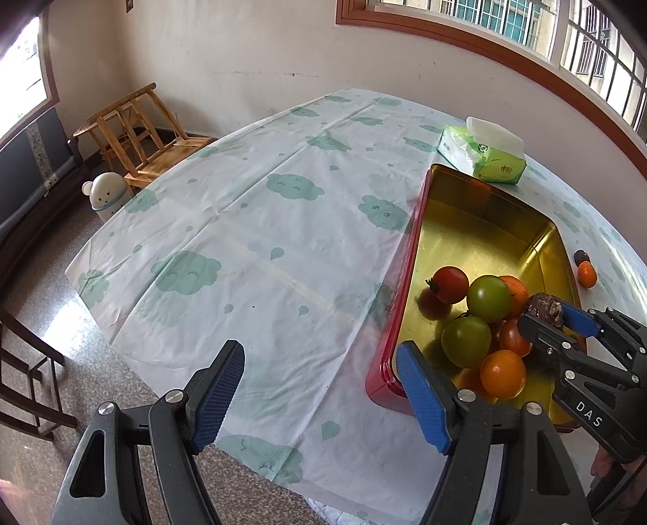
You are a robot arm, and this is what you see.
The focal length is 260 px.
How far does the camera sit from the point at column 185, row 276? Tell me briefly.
Maybe 19.8 centimetres.
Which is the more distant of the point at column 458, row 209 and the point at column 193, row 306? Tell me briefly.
The point at column 458, row 209 is further.
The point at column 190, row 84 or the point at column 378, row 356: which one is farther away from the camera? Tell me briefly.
That would be the point at column 190, row 84.
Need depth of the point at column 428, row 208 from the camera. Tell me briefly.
Roughly 26.8 centimetres.
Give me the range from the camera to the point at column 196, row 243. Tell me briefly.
The point at column 196, row 243 sits about 22.0 centimetres away.
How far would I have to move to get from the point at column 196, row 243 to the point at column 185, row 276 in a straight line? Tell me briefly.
Roughly 3.7 centimetres.
